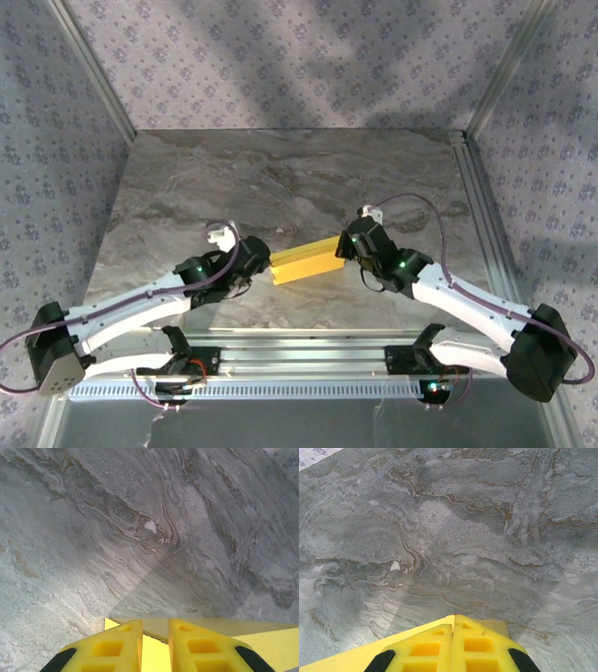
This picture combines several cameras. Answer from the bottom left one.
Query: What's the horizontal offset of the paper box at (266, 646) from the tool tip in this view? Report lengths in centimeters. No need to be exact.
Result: Around 10 centimeters right.
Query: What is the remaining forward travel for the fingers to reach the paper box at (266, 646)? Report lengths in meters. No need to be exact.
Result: Around 0.05 meters forward.
